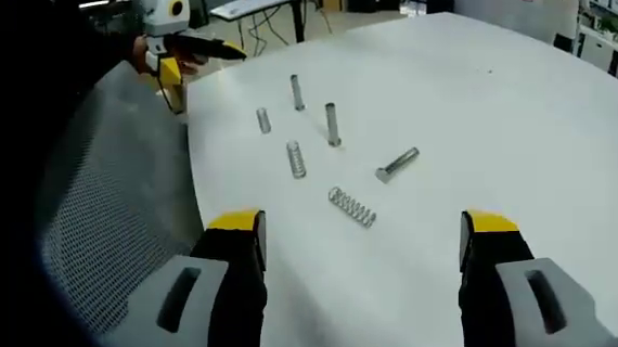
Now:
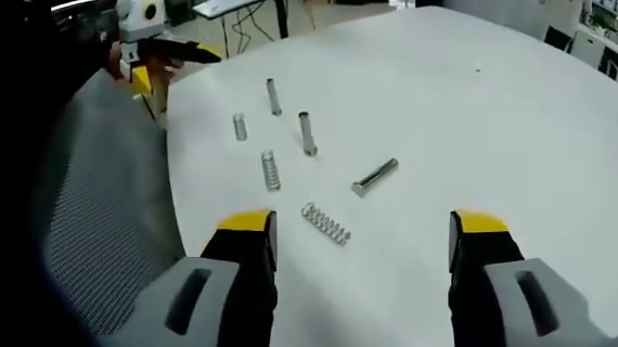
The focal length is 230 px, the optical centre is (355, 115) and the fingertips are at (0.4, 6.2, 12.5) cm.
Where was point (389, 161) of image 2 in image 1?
[411, 149]
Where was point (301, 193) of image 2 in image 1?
[327, 180]
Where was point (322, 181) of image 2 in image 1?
[347, 169]
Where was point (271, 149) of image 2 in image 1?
[296, 140]
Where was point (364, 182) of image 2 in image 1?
[388, 168]
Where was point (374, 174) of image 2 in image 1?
[397, 161]
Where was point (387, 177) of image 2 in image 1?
[410, 164]
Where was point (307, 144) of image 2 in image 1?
[332, 135]
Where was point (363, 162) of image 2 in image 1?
[385, 151]
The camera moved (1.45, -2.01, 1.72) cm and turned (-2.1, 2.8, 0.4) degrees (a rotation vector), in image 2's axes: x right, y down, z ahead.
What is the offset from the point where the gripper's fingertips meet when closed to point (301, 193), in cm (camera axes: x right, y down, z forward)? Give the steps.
Same point in image 1: (327, 180)
Lens distortion: too large to triangulate
Depth by eye ≈ 22.9 cm
Right of the camera ≈ -5.7 cm
Down from the camera ≈ 8.3 cm
From the fingertips = (right, down, depth) - fingertips = (-5.7, 8.3, 22.9) - (0.4, 6.2, 12.5) = (-6.1, 2.1, 10.4) cm
Between the fingers? no
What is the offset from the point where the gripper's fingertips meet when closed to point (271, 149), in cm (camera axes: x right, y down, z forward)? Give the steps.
Same point in image 1: (296, 140)
Lens distortion: small
With the camera's turn undone = (296, 140) rotated by (2.1, -2.8, -0.4) degrees = (284, 132)
Parallax in y = 132 - 149 = -17 px
Pixels from centre = 132 - 115 = 17 px
Depth = (focal length * move down - pixels from centre * move ahead) / parallax = (230 * (-2.01) - 17 * 1.72) / (-17) = (-462.3 - 29.24) / (-17) = -491.54 / (-17) = 28.9 cm
Right of the camera ≈ -11.2 cm
Down from the camera ≈ 4.5 cm
From the fingertips = (right, down, depth) - fingertips = (-11.2, 4.5, 28.9) - (0.4, 6.2, 12.5) = (-11.6, -1.7, 16.4) cm
Between the fingers? no
